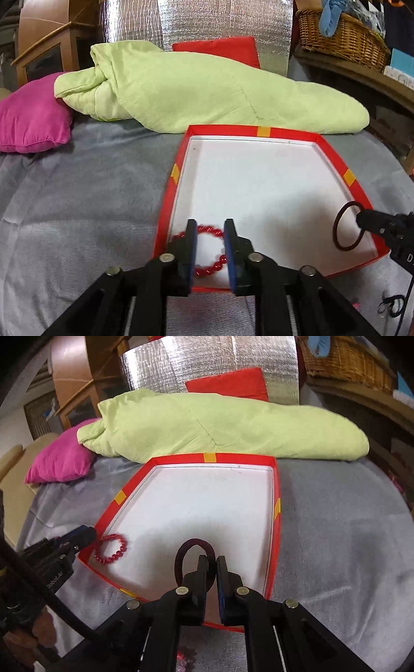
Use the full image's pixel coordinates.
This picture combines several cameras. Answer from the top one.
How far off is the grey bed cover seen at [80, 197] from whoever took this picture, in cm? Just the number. 22.0
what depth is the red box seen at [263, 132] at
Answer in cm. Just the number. 31.3
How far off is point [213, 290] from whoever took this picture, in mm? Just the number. 119
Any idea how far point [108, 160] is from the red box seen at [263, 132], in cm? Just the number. 29.7
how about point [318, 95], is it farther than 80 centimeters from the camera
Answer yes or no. no
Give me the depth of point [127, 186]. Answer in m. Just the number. 0.239
